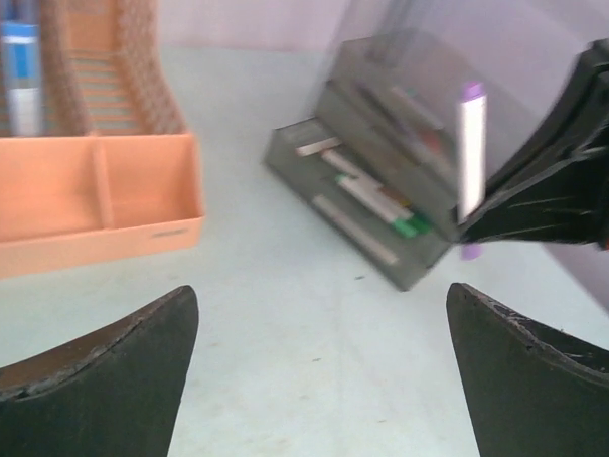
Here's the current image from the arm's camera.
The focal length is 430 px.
hand lateral shift for the marker @ (368, 196) (meters): right: 0.059
the marker @ (368, 196) forward offset from the jaw tips along the gripper's axis (meters): 0.324
